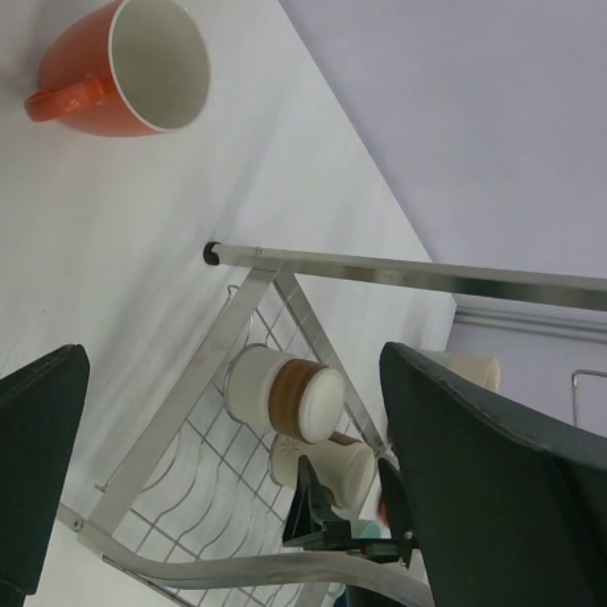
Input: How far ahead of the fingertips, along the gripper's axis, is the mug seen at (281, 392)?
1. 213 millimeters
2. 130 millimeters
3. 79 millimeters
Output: 2
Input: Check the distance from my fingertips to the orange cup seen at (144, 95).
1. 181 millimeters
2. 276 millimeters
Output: 2
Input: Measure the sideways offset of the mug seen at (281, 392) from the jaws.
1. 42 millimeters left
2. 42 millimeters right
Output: 2
